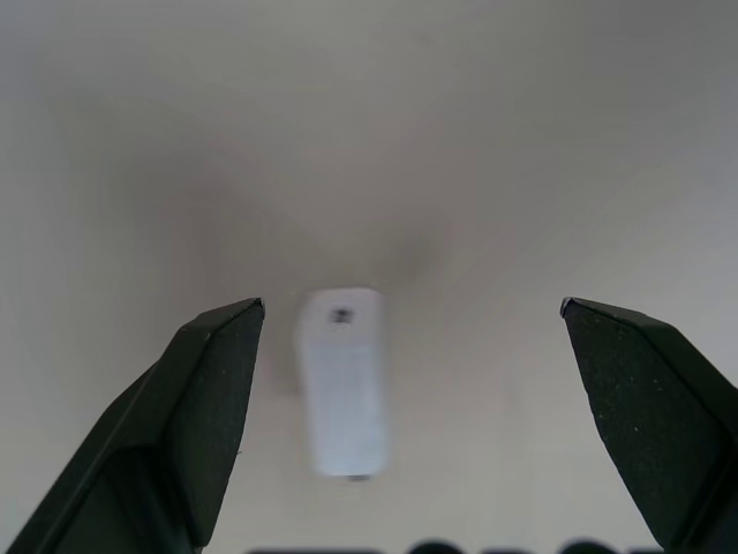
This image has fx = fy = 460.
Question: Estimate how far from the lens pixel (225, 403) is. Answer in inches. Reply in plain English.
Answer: The camera is separated from pixel (225, 403) by 3.1 inches.

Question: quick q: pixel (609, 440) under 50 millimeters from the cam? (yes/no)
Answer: No.

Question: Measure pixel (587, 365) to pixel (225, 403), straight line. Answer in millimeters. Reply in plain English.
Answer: A string stretched from pixel (587, 365) to pixel (225, 403) would measure 72 millimeters.

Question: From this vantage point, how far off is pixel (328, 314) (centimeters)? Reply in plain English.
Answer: The z-distance from the camera to pixel (328, 314) is 13.6 centimeters.

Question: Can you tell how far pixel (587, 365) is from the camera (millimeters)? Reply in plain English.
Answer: The range from the camera to pixel (587, 365) is 94 millimeters.

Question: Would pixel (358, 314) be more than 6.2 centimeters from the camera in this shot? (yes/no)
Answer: Yes.

